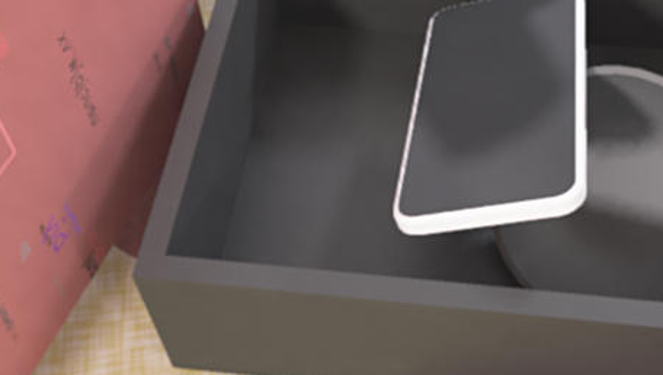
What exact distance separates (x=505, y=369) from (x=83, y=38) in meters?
0.200

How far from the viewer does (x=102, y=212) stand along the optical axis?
0.455 meters

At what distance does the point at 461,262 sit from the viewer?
452 millimetres

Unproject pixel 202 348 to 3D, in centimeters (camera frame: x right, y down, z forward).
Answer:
(-5.0, 6.2, 41.8)

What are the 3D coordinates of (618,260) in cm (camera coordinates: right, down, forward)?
(11.9, 3.1, 43.9)

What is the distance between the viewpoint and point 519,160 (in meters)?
0.378

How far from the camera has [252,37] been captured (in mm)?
483

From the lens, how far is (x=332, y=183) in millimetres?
480

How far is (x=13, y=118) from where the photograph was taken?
374mm

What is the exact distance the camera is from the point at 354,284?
0.368 meters

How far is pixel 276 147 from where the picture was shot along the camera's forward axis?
1.622 feet

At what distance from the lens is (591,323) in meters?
0.355

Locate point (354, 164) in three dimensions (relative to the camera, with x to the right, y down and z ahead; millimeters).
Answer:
(10, -10, 486)
